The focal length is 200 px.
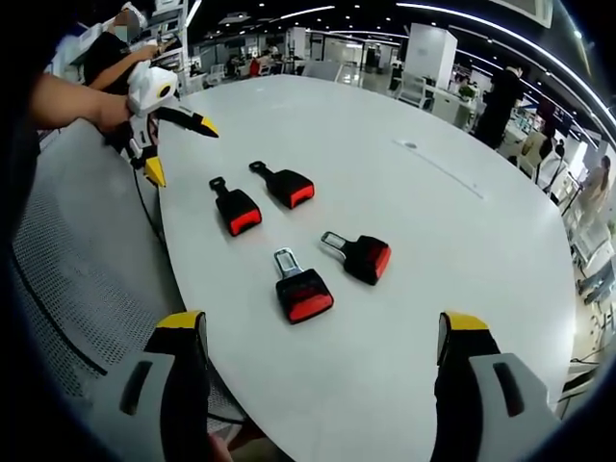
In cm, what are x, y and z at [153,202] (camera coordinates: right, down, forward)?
(-32.0, -5.6, 31.0)

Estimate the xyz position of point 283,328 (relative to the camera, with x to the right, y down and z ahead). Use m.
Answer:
(-0.033, 0.102, 0.194)

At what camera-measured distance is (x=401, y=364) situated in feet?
0.56

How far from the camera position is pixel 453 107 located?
2405 mm

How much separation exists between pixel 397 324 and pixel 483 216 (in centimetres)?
36.7

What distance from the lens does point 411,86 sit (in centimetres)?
259.2

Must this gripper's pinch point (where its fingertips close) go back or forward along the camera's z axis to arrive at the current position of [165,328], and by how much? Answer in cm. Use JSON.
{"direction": "back", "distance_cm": 4.2}

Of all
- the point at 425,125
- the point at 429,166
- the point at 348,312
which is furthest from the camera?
the point at 425,125

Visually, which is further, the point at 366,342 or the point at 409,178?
the point at 409,178

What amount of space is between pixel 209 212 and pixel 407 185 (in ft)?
1.24

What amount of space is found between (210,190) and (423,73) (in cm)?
449.0

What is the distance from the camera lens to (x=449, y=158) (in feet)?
1.74

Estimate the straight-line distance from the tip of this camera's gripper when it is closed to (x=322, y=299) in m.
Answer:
0.08

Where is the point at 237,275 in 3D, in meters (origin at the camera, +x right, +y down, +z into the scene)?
(-0.094, 0.054, 0.230)

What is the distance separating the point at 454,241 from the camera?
0.969 feet

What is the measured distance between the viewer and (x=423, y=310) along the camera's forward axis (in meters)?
0.21

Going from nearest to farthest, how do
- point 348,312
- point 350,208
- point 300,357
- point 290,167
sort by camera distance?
point 300,357 → point 348,312 → point 350,208 → point 290,167

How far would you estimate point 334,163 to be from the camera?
0.41 metres

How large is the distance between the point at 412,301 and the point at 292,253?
165 millimetres

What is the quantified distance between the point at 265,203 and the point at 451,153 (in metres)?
0.66

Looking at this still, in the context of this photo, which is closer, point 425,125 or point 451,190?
point 451,190

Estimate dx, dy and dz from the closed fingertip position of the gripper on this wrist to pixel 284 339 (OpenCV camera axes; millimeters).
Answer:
(-35, 49, 61)

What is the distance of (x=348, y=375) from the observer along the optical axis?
0.540 ft

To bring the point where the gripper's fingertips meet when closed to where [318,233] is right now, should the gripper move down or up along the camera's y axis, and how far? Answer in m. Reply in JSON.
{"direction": "up", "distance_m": 0.058}

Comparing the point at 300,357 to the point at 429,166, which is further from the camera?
the point at 429,166

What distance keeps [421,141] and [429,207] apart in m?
0.36

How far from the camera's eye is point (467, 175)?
1.555 feet
